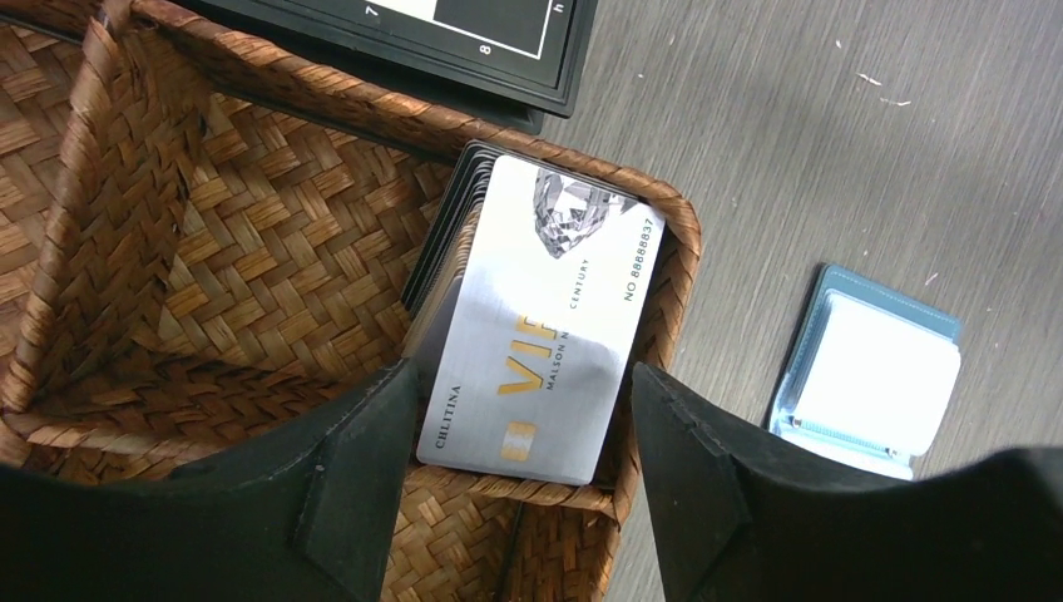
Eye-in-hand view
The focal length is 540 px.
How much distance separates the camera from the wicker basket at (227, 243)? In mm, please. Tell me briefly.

The z-distance from the camera to the wicker basket at (227, 243) is 189 millimeters.

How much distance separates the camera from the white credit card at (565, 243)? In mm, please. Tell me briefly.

The z-distance from the camera to the white credit card at (565, 243) is 150 millimeters.

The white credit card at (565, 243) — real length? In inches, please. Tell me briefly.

At its longest, the white credit card at (565, 243) measures roughly 3.3 inches.

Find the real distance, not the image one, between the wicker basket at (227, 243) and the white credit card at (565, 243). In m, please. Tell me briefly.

Straight-line distance, the wicker basket at (227, 243) to the white credit card at (565, 243): 0.122 meters.

